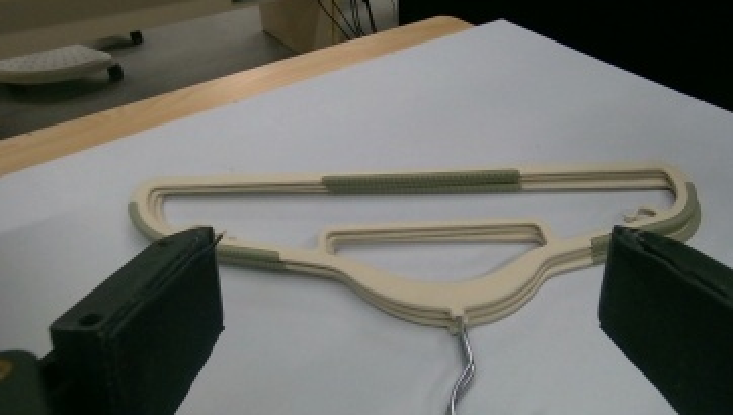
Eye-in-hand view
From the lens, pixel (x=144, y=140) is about 38.2cm away.
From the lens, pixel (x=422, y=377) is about 23.0cm away.
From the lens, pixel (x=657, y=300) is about 7.8cm away.
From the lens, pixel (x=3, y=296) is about 26.0cm away.
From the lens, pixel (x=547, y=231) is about 30.2cm away.
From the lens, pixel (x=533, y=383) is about 22.8cm away.
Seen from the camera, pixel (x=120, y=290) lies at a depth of 6.8cm.
